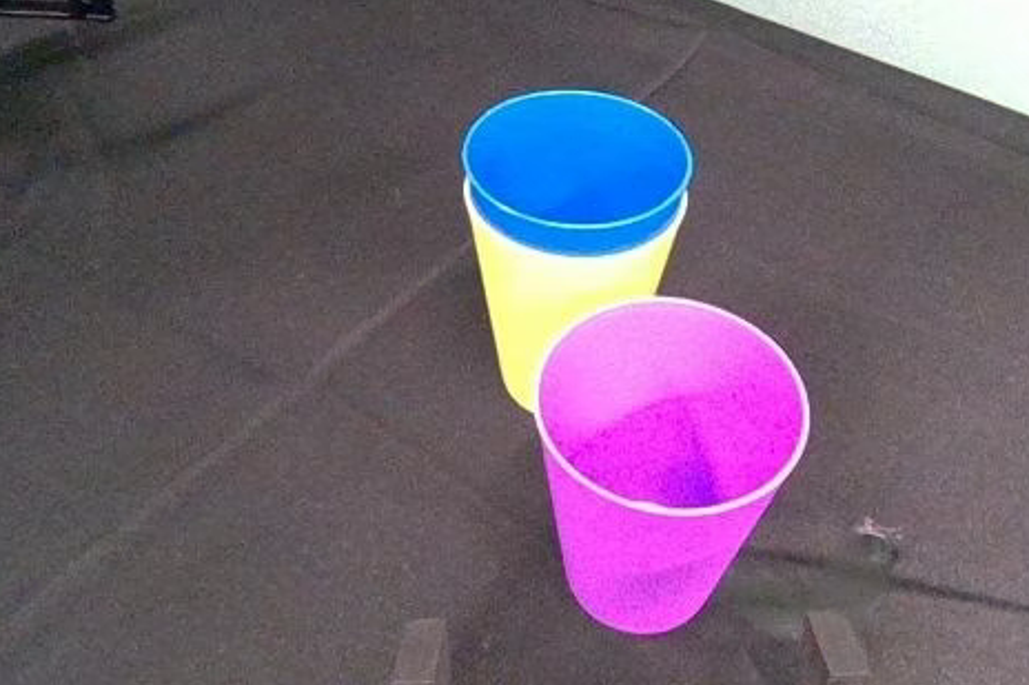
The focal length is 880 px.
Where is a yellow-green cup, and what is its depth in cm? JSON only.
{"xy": [517, 315], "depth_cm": 25.9}
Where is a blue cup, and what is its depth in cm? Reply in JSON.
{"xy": [575, 171], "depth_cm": 27.7}
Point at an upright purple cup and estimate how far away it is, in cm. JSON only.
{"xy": [666, 471], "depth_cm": 26.4}
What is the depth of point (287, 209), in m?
0.364
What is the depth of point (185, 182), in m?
0.372
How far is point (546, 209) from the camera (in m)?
0.284
